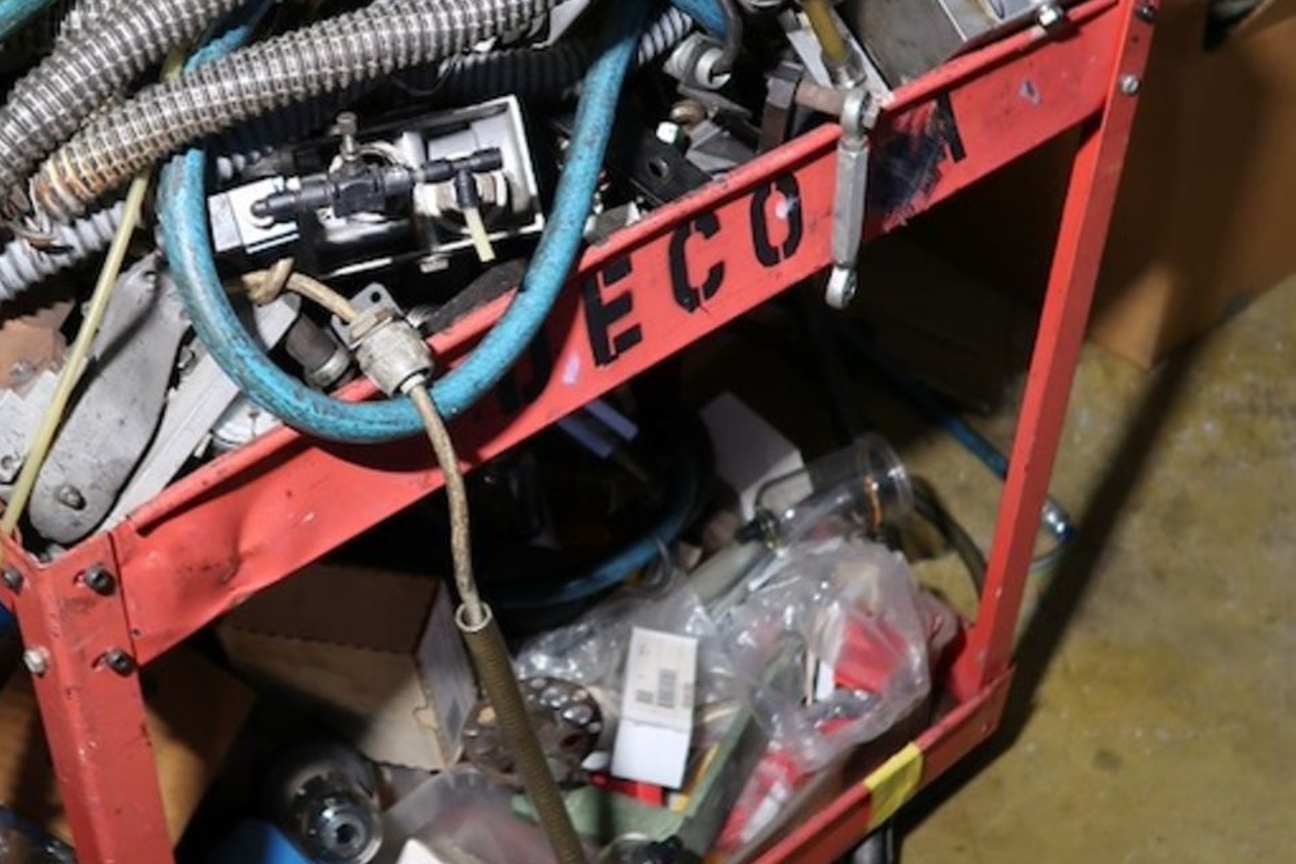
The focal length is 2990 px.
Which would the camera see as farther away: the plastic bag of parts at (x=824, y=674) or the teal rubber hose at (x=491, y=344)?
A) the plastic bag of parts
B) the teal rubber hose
A)
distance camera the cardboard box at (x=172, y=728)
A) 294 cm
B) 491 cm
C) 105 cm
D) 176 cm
D)
